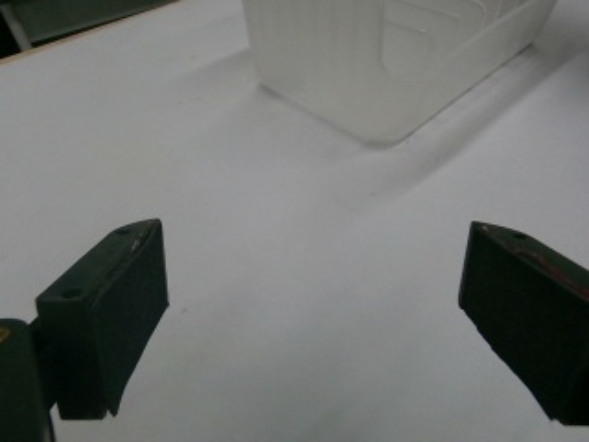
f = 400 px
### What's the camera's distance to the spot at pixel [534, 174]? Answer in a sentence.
In camera coordinates, the spot at pixel [534, 174] has a depth of 23.6 cm.

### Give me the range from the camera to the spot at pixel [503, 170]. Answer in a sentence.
The estimated depth of the spot at pixel [503, 170] from the camera is 23.8 cm.

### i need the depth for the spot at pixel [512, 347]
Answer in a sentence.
Measured from the camera, the spot at pixel [512, 347] is 8.3 cm away.

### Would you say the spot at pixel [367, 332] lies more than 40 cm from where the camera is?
no

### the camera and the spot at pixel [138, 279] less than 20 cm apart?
yes

